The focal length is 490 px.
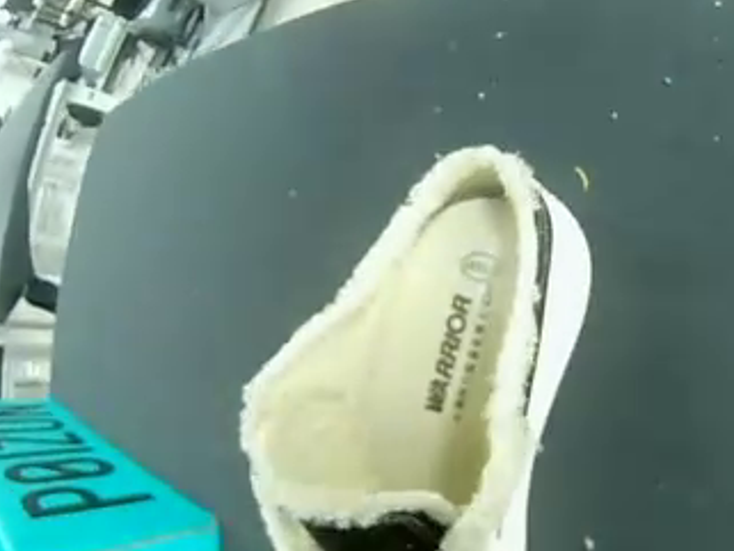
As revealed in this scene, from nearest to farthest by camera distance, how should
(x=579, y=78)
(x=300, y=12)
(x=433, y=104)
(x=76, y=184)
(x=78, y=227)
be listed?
(x=579, y=78) → (x=433, y=104) → (x=78, y=227) → (x=300, y=12) → (x=76, y=184)

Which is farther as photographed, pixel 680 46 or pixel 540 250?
pixel 680 46

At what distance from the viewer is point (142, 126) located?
1.590 ft

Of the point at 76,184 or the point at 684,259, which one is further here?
the point at 76,184

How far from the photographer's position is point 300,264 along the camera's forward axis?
29.2cm

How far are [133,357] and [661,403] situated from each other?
1.326 ft

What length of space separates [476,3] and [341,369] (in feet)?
0.778

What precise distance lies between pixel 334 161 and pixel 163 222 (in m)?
0.193

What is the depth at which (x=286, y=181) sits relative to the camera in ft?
1.032

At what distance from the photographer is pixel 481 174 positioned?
18.7cm

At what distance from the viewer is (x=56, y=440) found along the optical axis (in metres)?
0.377

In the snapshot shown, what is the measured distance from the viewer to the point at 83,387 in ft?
1.514

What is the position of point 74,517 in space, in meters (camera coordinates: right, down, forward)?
(-0.197, 0.142, 0.244)

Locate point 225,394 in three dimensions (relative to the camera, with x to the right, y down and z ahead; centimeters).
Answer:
(-9.7, 7.7, 31.2)

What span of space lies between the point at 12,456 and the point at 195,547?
19.6 cm

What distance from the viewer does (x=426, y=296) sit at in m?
0.195

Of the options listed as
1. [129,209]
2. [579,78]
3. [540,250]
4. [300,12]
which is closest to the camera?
[540,250]

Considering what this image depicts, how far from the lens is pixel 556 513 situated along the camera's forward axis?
179mm

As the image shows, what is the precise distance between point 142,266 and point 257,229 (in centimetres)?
15.9

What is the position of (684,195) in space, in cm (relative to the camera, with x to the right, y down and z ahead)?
(13.4, -4.3, 17.7)

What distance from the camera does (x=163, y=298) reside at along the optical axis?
0.379 meters

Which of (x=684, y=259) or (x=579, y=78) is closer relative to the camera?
(x=684, y=259)

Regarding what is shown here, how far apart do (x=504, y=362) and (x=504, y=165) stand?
0.080 meters
